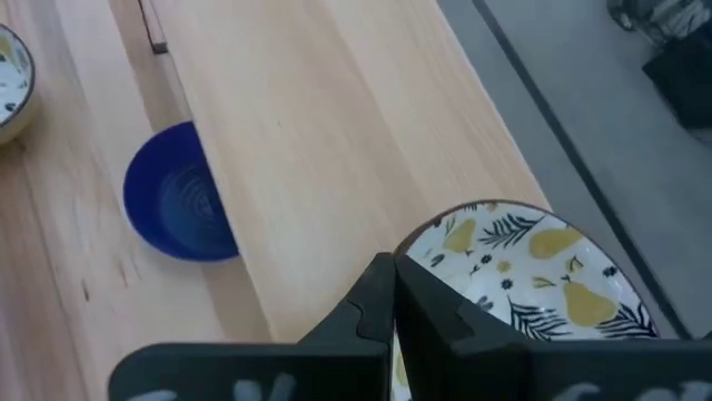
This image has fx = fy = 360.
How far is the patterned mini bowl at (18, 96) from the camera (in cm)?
29.3
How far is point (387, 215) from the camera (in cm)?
19.6
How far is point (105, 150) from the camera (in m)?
0.309
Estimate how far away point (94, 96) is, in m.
0.321
